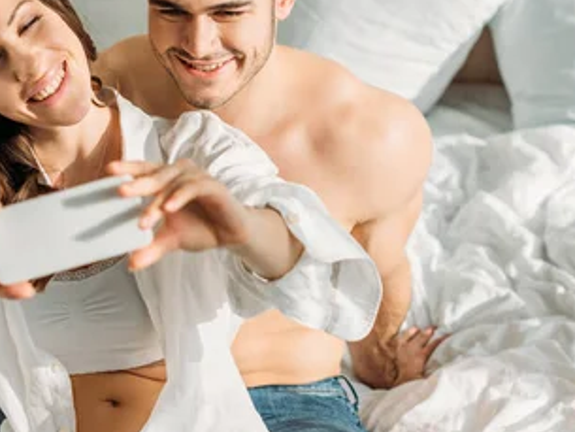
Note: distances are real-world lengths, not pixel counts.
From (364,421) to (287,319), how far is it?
18cm

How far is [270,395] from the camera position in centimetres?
145

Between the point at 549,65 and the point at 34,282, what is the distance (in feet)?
4.54

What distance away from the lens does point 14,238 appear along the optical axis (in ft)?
3.05

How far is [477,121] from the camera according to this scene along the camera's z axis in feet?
8.09

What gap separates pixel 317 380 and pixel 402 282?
9.4 inches

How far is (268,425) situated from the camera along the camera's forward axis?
1.41 metres

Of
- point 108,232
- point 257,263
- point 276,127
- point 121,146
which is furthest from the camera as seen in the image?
point 276,127

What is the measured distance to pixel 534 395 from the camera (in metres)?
1.55

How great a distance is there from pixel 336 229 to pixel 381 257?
492mm

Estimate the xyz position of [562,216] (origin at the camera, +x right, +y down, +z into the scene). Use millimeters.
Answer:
(444, 0, 1977)

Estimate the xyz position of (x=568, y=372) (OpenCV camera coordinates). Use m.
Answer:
(0.37, 0.20, 1.61)

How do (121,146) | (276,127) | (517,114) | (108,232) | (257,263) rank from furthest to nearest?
(517,114) → (276,127) → (121,146) → (257,263) → (108,232)

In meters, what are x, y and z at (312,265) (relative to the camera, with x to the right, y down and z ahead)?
(0.02, 0.05, 1.12)

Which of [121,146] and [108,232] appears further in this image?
[121,146]

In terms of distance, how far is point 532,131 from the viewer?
2.28 m

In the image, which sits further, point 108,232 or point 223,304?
point 223,304

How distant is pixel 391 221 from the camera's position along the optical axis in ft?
5.32

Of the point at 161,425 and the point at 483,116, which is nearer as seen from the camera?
the point at 161,425

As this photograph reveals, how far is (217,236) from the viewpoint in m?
1.03

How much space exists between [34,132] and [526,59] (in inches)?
52.4

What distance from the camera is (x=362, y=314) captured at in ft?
3.85

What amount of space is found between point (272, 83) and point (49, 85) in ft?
1.40
